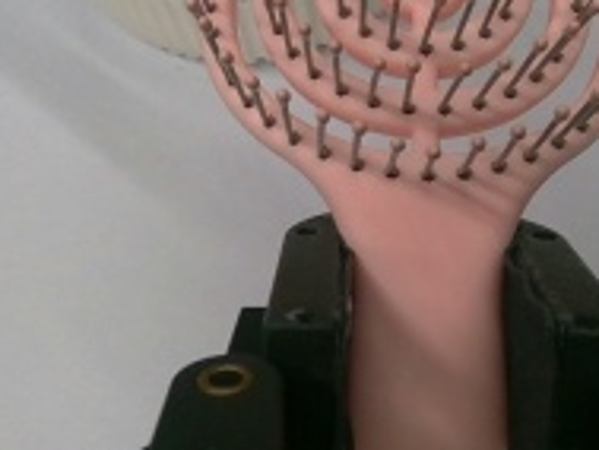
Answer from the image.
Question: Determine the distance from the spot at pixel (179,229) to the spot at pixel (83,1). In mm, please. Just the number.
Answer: 122

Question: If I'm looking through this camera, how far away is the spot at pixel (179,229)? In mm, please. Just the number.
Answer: 218

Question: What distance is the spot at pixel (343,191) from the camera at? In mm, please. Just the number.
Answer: 87

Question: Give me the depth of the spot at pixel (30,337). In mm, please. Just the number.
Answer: 207

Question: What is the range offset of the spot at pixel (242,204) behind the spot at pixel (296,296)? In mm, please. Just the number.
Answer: 140

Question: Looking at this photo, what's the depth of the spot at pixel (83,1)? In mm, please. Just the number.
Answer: 283

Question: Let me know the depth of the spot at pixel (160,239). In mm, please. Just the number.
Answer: 217

